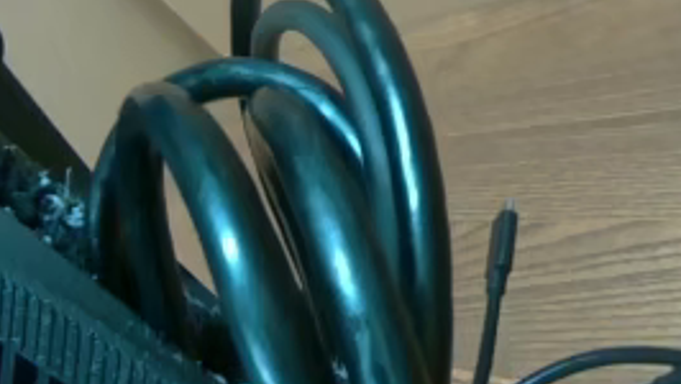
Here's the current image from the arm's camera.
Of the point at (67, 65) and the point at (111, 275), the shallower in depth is the point at (111, 275).
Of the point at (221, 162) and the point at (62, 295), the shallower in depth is the point at (221, 162).
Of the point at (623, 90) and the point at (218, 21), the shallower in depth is the point at (623, 90).
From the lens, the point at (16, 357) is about 10.7 centimeters away.
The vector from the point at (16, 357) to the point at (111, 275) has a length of 1.4 centimeters.
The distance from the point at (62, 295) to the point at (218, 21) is 100.6 centimeters.
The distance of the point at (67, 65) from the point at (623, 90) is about 73.0 centimeters.
